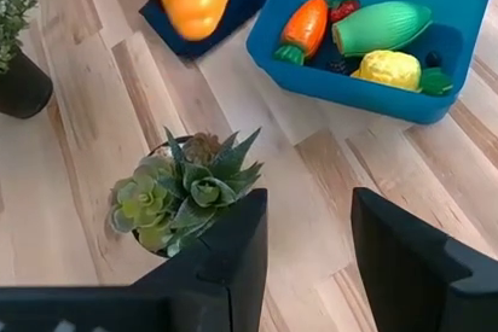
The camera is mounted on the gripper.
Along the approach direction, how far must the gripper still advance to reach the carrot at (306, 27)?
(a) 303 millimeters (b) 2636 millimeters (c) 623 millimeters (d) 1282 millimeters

a

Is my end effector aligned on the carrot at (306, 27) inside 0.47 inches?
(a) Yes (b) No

b

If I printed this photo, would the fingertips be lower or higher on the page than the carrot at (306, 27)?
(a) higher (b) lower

b

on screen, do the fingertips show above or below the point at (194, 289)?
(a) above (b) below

a

